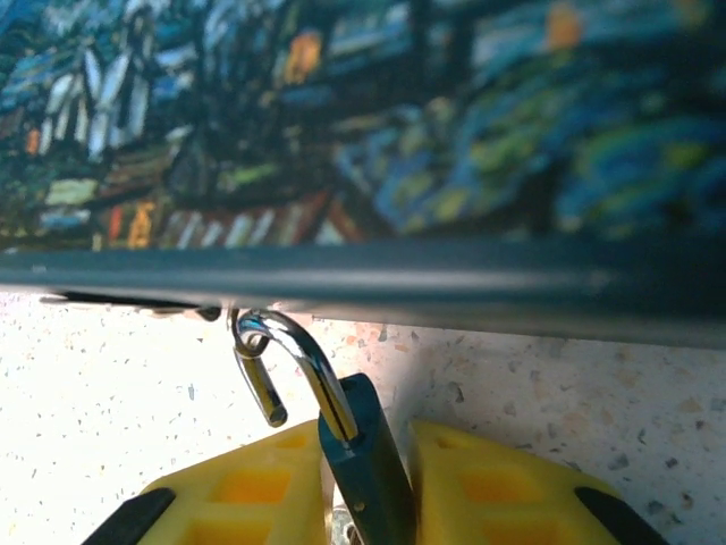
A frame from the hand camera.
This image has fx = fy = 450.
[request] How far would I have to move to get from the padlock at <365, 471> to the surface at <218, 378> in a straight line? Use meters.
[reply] ~0.074 m
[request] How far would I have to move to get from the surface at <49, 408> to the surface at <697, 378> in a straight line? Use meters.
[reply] ~0.213 m
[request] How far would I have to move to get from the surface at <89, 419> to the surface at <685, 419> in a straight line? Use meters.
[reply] ~0.180 m
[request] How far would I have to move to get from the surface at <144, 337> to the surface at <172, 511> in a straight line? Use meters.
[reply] ~0.107 m
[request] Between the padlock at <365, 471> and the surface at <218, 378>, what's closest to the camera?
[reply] the padlock at <365, 471>
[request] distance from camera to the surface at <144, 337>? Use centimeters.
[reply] ~15.3 cm
